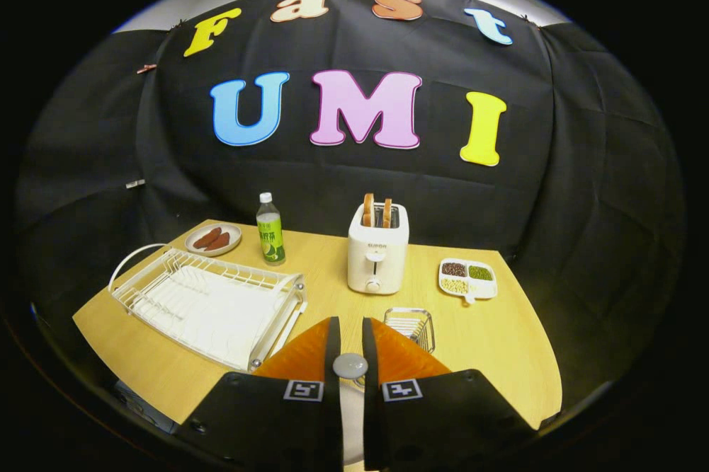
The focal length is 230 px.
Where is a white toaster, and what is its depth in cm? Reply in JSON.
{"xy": [377, 244], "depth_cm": 43.8}
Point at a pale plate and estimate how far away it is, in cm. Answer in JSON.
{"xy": [226, 226], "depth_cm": 73.3}
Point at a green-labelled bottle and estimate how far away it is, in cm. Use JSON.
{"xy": [267, 214], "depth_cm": 52.3}
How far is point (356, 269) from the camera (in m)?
0.479
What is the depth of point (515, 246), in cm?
85.6
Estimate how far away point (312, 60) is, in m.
0.539
